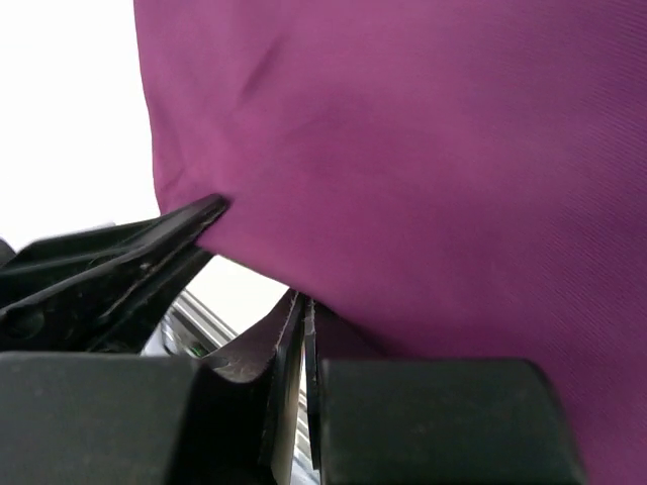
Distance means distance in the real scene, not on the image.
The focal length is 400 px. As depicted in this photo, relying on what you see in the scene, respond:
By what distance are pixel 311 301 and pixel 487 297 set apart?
0.05 metres

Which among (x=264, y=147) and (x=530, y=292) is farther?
(x=264, y=147)

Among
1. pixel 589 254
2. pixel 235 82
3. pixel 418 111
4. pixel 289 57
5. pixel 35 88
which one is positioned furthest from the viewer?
pixel 35 88

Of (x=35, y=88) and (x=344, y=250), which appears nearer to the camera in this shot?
(x=344, y=250)

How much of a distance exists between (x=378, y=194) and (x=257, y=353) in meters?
0.07

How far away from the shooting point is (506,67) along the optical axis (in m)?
0.09

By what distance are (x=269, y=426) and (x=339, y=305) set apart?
0.241 ft

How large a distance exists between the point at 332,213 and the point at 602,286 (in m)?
0.08

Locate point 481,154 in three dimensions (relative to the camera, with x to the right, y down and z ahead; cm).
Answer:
(4.0, -2.4, 10.1)

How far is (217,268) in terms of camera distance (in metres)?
0.39

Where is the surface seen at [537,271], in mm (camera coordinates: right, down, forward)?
(53, 6, 98)

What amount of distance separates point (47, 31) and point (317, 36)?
0.56 meters

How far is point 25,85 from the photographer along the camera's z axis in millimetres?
526

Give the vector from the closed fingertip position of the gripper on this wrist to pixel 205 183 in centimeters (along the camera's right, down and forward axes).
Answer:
(-4.7, -4.6, 3.0)

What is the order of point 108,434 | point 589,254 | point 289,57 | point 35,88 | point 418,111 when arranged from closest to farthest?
point 108,434
point 589,254
point 418,111
point 289,57
point 35,88

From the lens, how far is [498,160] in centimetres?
9.8

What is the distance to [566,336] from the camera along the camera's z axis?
96 mm

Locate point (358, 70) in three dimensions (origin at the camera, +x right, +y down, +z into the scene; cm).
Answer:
(1.1, -5.5, 12.1)

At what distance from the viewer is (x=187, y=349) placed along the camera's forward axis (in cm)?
54.9

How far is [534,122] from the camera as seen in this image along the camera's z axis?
0.09 meters

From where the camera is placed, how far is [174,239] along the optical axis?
0.14 meters

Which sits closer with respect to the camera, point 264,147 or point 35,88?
point 264,147

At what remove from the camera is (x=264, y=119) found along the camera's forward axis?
5.92 inches

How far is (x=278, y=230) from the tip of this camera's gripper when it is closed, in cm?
2.6

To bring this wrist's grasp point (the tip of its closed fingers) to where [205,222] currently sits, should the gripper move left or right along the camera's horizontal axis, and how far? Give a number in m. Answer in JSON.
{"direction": "left", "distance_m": 0.039}

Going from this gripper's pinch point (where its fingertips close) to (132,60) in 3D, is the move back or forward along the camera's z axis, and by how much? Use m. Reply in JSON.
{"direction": "forward", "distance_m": 0.230}

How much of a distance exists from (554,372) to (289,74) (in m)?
0.12
